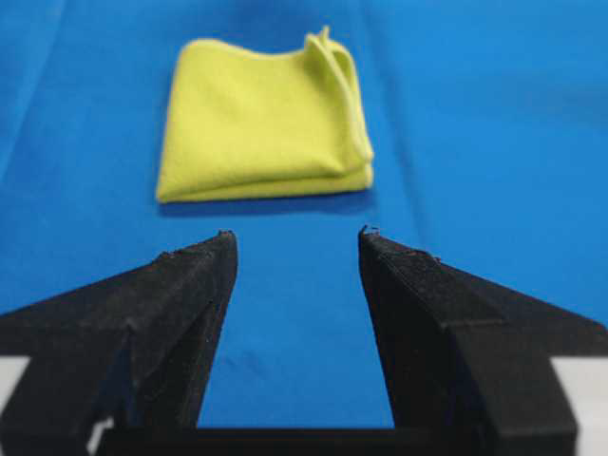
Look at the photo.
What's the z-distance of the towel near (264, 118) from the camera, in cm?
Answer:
42.4 cm
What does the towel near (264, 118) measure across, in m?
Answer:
0.138 m
